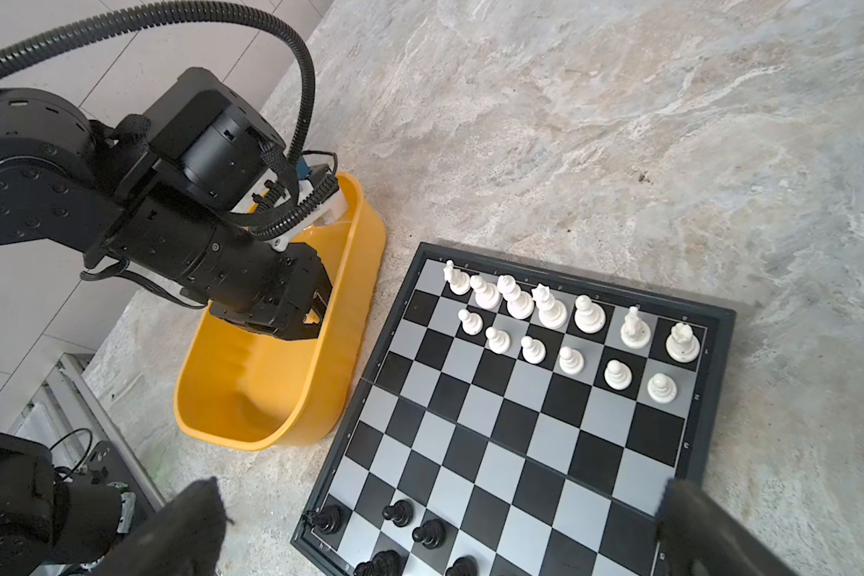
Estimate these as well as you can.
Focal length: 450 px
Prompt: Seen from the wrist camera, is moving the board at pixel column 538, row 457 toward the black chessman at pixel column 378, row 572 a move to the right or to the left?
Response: Left

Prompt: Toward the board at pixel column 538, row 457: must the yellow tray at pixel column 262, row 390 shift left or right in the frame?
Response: Right

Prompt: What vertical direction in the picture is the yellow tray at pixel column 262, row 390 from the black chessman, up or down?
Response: Up

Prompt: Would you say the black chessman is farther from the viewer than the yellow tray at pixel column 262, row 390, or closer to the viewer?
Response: Closer

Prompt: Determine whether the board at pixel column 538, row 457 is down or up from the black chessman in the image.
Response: Up

